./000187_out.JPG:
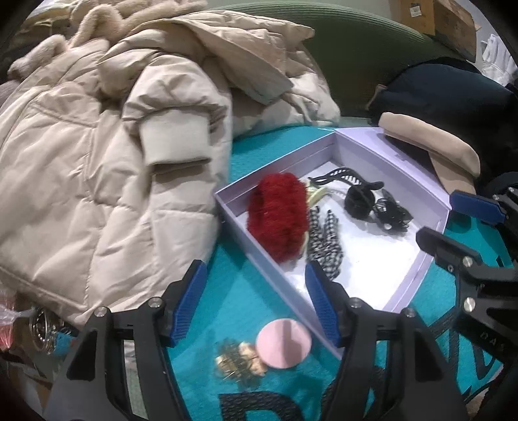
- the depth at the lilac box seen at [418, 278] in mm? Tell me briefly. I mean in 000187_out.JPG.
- Maybe 143mm.
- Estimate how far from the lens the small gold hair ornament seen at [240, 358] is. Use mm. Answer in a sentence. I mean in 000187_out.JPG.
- That's 142mm.
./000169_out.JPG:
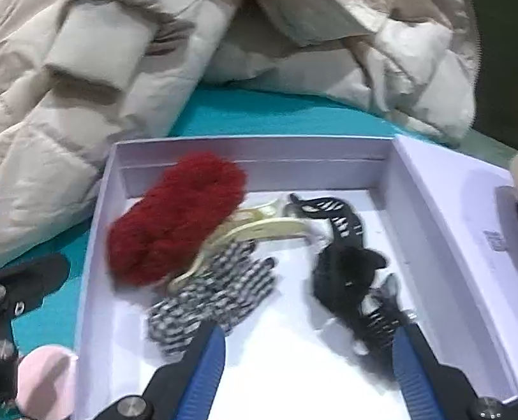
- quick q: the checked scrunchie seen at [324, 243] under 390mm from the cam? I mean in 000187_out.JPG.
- Yep.
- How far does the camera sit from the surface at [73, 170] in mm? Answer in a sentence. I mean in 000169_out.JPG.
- It's about 263mm away.
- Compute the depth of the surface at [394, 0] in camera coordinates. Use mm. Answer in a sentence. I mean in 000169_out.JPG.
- I'd estimate 380mm.
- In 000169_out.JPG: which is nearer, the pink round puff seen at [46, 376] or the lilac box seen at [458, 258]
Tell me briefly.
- Should be the pink round puff.
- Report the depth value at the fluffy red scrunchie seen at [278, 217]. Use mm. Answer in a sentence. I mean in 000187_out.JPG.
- The depth is 194mm.
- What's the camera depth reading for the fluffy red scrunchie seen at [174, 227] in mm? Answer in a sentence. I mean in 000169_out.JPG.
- It's roughly 234mm from the lens.
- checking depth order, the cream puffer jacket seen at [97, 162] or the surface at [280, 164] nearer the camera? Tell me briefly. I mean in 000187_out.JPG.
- The cream puffer jacket seen at [97, 162], it seems.
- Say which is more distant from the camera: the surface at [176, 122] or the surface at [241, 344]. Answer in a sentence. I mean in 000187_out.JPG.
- It would be the surface at [176, 122].
